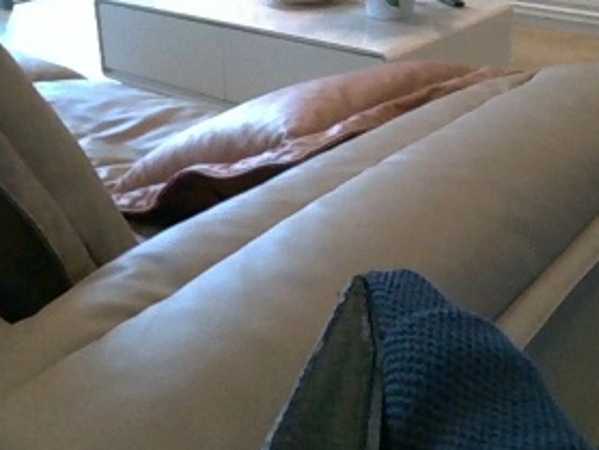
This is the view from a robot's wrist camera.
(1) Pixel (367, 134) nearer to the lens than pixel (386, 207)? Return a boolean.
Solution: False
(2) Is the gap between the camera and the beige sofa at (240, 265) smaller than 100 centimetres? Return a boolean.
Solution: True
(3) How much further from the lens than pixel (5, 132) is pixel (188, 162)? I need it in cm. Roughly is fine. Reply in plain English.
Solution: My estimate is 51 centimetres.
